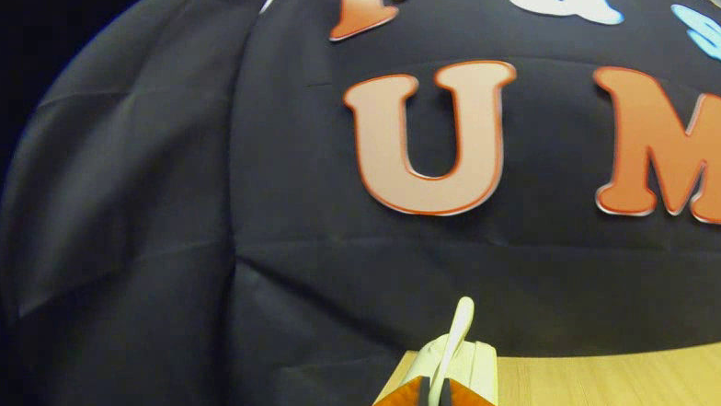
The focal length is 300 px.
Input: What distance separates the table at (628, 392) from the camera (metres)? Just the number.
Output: 0.268
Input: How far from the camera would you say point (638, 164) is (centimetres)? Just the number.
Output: 34.8
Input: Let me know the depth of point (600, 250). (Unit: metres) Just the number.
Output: 0.414
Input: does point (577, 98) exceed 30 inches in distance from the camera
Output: no
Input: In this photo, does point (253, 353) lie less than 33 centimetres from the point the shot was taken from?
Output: no
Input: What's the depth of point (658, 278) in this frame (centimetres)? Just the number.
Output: 35.6
